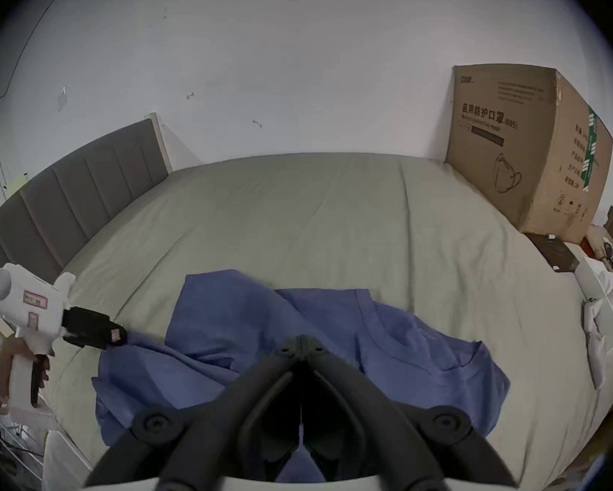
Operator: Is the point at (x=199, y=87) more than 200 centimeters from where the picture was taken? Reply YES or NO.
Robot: NO
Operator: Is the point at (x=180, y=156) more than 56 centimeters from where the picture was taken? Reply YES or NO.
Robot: YES
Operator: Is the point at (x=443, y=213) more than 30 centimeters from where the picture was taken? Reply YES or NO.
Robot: YES
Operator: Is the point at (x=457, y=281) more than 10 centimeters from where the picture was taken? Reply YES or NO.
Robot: YES
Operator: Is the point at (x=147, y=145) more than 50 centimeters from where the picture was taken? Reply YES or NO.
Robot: YES
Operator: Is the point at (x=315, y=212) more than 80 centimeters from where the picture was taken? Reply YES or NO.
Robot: NO
